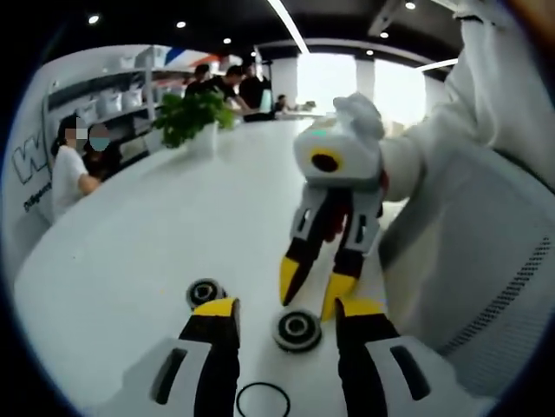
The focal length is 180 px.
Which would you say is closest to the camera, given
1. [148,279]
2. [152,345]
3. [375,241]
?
[152,345]

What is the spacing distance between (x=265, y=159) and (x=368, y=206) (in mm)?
473

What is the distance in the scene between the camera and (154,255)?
0.751 feet

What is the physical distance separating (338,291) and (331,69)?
206.62 inches

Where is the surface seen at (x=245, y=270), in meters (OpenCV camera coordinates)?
(-0.045, 0.071, 0.213)

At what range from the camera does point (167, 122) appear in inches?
21.71

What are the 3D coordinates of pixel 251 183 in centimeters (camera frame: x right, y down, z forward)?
(-7.5, -6.7, 42.3)

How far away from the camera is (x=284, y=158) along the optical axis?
1.888 feet

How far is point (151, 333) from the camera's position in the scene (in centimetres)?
12.8

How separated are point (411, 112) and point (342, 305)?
544.3 centimetres

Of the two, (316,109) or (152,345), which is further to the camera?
(316,109)

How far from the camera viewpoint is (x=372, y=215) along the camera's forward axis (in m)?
0.150

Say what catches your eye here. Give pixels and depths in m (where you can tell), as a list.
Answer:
- loose black rubber ring [262, 400]
- potted plant [186, 116]: 0.551 m

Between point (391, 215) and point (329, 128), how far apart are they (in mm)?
249

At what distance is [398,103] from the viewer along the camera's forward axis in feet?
11.468

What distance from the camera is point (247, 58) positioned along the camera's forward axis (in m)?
3.492

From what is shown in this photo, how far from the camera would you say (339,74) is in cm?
362.4

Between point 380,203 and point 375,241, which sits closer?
point 380,203
